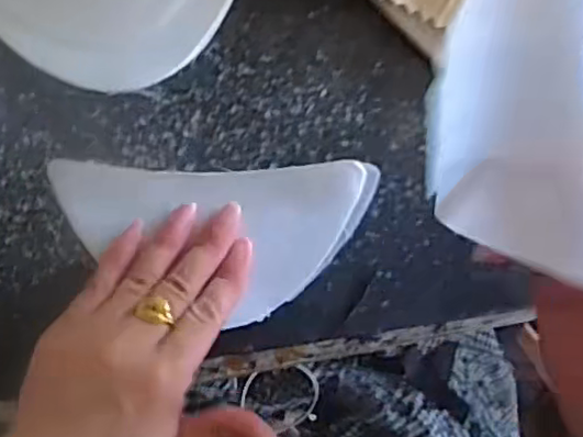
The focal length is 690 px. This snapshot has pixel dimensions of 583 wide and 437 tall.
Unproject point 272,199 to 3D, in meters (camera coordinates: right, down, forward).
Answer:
(-0.010, -0.009, 0.334)

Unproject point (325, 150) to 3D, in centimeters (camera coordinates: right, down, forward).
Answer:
(1.5, -3.1, 34.3)

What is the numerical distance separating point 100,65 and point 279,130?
3.63 inches

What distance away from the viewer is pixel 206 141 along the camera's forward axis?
13.31 inches

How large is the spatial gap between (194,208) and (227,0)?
99 millimetres

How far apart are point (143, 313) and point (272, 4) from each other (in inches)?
6.26

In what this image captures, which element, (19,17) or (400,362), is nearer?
(19,17)

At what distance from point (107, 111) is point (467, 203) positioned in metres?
0.179

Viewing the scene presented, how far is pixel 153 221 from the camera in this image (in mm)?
327

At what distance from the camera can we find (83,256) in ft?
1.078

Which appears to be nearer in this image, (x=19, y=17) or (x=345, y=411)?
(x=19, y=17)

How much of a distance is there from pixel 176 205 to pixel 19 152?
3.29 inches

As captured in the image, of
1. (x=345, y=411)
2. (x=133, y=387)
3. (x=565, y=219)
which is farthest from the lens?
(x=345, y=411)

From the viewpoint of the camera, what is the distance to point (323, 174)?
33.7cm

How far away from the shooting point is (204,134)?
0.338 meters

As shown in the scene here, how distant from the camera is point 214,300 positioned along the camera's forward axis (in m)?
0.314

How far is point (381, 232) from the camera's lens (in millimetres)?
343

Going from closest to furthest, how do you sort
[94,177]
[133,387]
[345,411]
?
[133,387], [94,177], [345,411]

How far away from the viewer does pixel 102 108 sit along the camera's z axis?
0.335 metres

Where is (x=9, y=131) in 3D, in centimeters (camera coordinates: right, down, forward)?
(-13.9, -4.4, 33.0)

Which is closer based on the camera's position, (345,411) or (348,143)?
(348,143)

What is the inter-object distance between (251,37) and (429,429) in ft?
0.881

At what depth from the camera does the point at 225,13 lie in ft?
1.115
